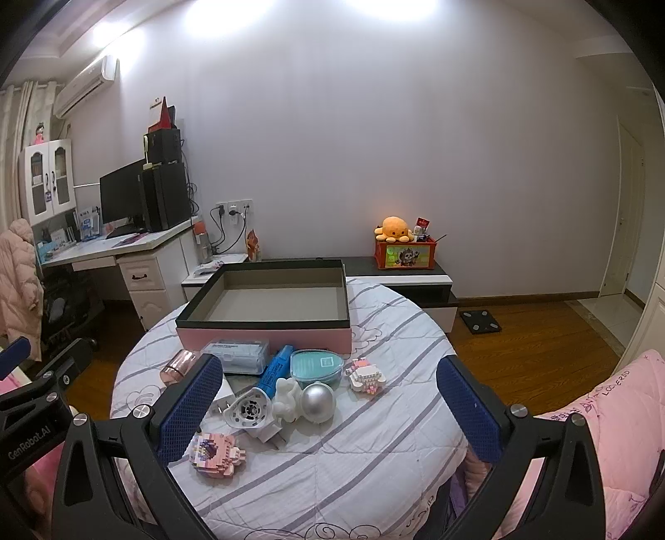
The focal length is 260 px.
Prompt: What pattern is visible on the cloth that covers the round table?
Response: Grey stripes with curling line motifs

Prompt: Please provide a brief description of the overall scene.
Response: The photograph shows an indoor room with pale walls and a wooden floor, in which a round, cloth-covered table holds a large box and an assortment of small items. A desk with a monitor stands to the left, and a low cabinet bearing an orange plush toy is positioned against the wall. Parts of the robotic grippers are visible at the left and right edges of the view.

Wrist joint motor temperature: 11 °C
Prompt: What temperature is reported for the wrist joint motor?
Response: The reported wrist joint motor temperature is 11 °C.

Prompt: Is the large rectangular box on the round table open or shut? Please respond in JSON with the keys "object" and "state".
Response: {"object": "large rectangular box", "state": "open"}

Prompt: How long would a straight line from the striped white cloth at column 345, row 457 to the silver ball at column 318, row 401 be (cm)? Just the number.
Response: 7

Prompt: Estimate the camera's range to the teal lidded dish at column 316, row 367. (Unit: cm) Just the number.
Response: 32

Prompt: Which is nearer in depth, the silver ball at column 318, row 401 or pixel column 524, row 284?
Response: silver ball at column 318, row 401

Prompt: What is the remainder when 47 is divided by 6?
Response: The remainder when 47 is divided by 6 is 5.

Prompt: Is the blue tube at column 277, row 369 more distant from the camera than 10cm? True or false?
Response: true

